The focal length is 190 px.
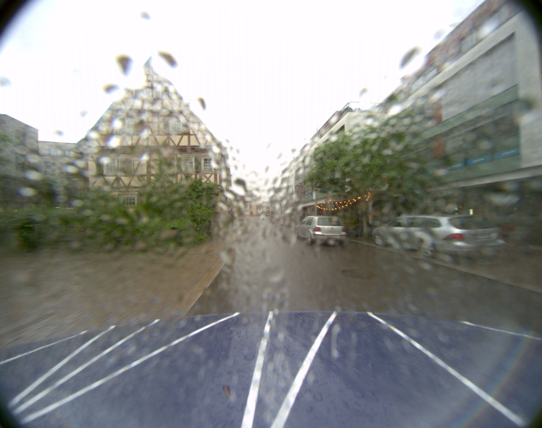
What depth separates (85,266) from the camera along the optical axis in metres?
6.23

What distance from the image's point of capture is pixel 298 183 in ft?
92.4

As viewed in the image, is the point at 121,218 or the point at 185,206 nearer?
the point at 121,218

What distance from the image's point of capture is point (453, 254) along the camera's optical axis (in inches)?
221

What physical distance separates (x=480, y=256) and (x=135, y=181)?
1902cm

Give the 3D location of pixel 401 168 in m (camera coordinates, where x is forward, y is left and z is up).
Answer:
(9.56, -6.50, 2.39)

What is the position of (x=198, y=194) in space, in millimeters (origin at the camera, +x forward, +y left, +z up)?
(13457, 5232, 1528)

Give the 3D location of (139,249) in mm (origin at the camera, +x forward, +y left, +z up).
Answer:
(8682, 6032, -1504)

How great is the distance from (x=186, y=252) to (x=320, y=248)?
19.9ft

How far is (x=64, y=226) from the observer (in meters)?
10.5

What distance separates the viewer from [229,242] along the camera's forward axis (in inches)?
434

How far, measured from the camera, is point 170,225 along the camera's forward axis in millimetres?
9933

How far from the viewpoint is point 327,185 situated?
14400 mm

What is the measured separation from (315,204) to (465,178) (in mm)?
13904

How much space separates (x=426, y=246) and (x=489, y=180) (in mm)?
6445

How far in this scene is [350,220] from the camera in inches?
516

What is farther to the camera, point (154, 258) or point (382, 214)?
point (382, 214)

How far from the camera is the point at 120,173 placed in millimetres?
14370

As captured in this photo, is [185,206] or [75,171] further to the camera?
[75,171]

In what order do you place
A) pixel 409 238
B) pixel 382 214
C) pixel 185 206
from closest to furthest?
pixel 409 238 → pixel 185 206 → pixel 382 214

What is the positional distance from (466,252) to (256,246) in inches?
308

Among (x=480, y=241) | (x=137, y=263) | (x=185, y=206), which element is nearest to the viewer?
(x=480, y=241)

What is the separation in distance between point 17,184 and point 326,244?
1431 inches
